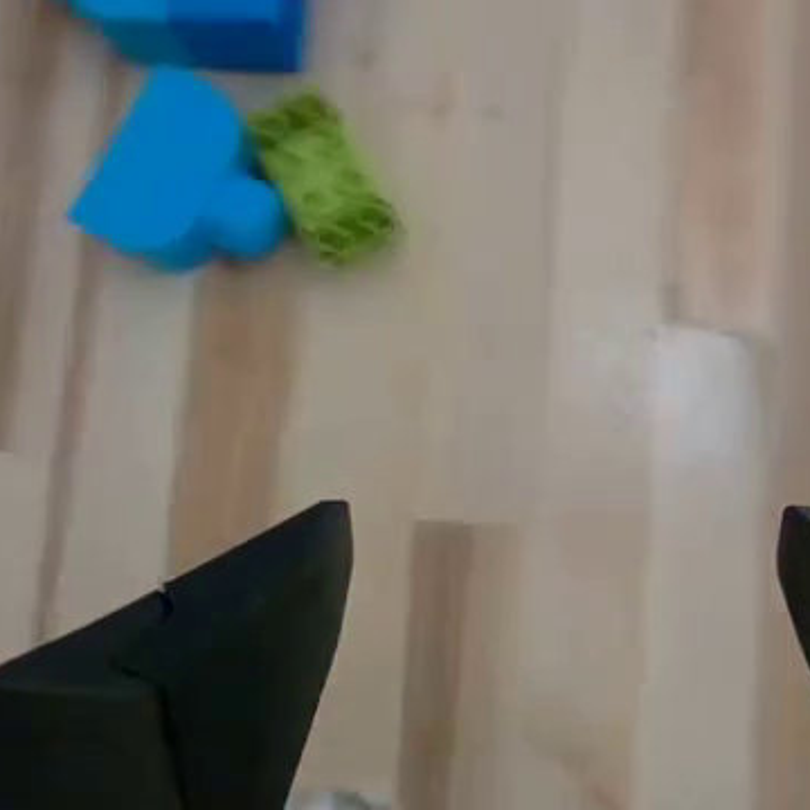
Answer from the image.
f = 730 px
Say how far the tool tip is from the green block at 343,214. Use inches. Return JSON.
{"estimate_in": 7.3}

